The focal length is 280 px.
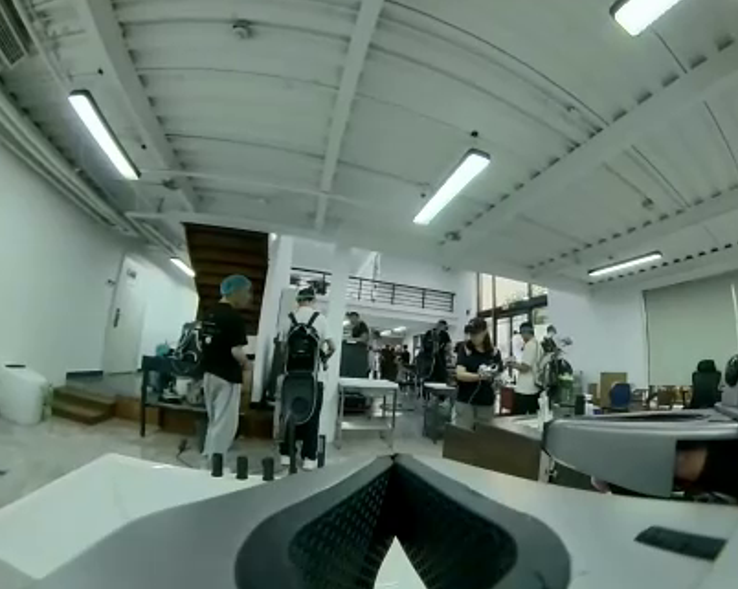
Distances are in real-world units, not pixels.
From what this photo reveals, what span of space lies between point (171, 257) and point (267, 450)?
13.936 ft

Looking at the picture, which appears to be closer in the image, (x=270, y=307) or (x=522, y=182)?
(x=522, y=182)

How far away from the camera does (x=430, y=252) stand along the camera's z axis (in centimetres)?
424.3

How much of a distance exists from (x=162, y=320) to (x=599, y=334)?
31.414ft

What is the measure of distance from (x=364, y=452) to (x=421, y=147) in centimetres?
329.5

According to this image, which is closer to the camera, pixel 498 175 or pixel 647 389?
pixel 498 175

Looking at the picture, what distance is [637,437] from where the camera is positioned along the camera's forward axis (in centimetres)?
8.5

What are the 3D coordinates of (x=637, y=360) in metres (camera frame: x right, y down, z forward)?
(5.257, 1.222, 3.903)

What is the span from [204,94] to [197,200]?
184.3cm

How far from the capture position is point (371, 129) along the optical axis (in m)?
2.192

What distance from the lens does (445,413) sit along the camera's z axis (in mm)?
3535

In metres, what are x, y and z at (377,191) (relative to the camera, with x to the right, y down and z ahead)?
(0.081, -1.179, 3.100)

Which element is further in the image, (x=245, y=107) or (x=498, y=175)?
(x=498, y=175)

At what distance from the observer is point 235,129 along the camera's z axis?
226.2 centimetres

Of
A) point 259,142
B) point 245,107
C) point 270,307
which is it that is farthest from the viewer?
point 270,307

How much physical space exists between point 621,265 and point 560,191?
1.883 metres

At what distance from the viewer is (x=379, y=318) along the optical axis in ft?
17.792

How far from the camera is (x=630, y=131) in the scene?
1.390 meters

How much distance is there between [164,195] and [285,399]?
3.190 metres

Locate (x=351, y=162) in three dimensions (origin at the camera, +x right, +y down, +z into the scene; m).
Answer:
(-0.188, -1.313, 2.650)

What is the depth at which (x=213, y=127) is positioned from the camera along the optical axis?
87.75 inches

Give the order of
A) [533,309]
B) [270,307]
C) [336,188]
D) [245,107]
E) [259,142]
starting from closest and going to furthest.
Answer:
[245,107], [259,142], [336,188], [270,307], [533,309]

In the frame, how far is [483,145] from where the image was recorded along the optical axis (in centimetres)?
216.5
